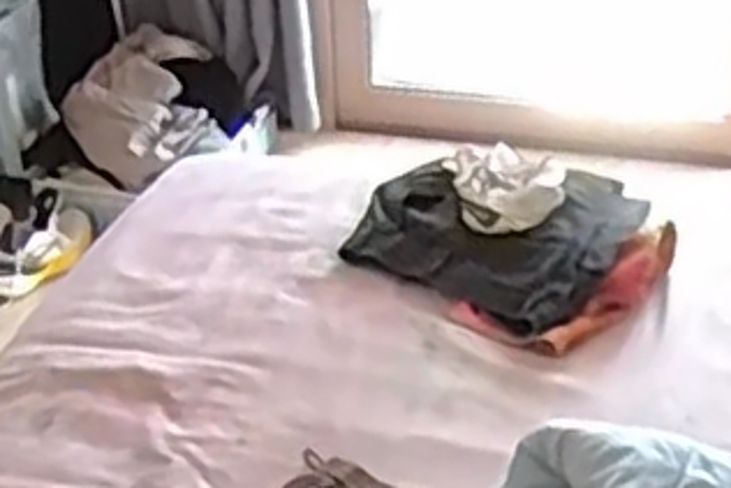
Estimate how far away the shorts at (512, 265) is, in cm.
186.3
